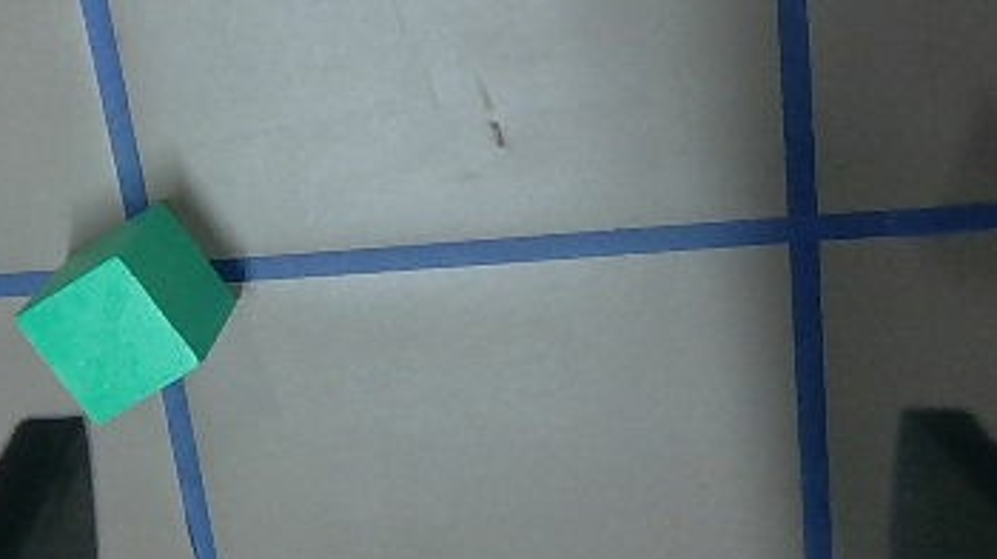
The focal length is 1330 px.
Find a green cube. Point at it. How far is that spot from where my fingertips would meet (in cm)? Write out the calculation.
Where the fingertips would meet: pixel (489, 434), depth ~ 15.9 cm
Green cube: pixel (135, 306), depth ~ 45.0 cm
Forward = object depth - fingertip depth = 45.0 - 15.9 = 29.1 cm
Right of the fingertips ~ -9.9 cm
Down from the fingertips ~ 2.7 cm
Distance = sqrt(forward**2 + right**2 + down**2) = sqrt(29.1**2 + (-9.9)**2 + 2.7**2) = 30.9 cm
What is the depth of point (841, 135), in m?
0.450
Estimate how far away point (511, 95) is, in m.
0.463
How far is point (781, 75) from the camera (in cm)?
44.7
